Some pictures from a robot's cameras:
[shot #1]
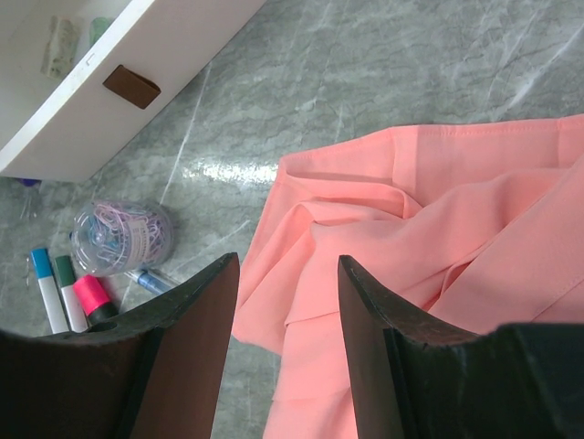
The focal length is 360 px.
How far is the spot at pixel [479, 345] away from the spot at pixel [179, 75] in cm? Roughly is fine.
31
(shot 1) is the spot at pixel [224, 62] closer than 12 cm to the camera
nope
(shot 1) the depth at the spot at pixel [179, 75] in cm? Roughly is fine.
29
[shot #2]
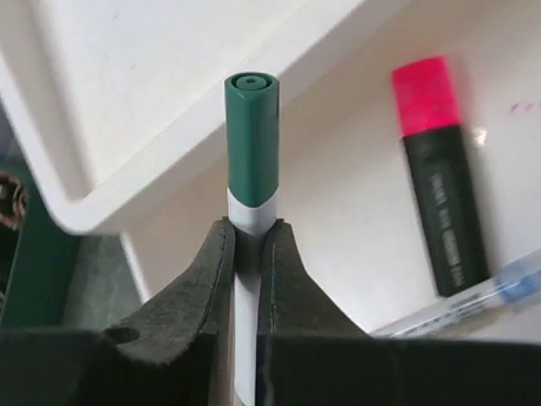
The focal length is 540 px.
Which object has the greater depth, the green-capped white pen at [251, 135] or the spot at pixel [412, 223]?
spot at pixel [412, 223]
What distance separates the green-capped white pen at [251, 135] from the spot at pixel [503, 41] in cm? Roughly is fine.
17
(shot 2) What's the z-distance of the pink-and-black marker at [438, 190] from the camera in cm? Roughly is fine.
24
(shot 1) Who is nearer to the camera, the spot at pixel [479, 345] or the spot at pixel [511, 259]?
spot at pixel [479, 345]
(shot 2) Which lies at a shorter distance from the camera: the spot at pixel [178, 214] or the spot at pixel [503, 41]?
spot at pixel [503, 41]
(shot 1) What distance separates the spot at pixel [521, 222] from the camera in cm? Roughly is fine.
16
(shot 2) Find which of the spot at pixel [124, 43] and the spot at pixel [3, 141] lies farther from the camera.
spot at pixel [3, 141]
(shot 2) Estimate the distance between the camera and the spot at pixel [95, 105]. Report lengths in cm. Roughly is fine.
27
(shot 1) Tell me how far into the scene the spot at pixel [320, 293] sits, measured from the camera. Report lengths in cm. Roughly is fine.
21
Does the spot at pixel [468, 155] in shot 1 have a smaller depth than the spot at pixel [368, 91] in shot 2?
yep
